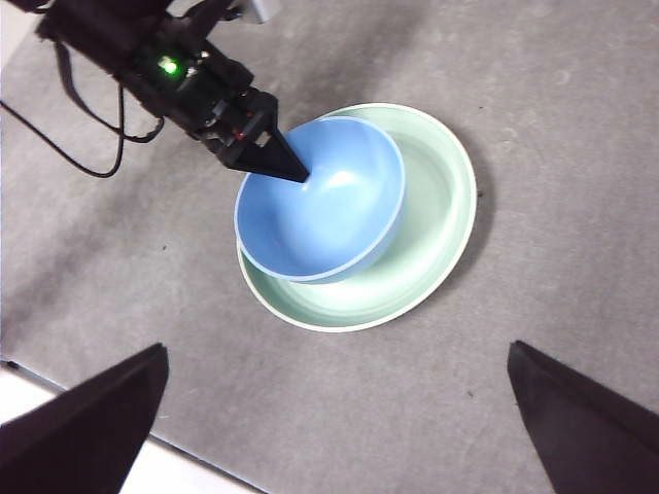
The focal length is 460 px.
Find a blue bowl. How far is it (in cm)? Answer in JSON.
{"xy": [319, 231], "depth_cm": 38.7}
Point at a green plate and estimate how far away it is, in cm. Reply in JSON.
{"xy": [428, 244], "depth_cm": 35.4}
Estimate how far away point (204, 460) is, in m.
0.36
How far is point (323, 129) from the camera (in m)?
0.37
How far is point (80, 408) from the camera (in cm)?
8.8
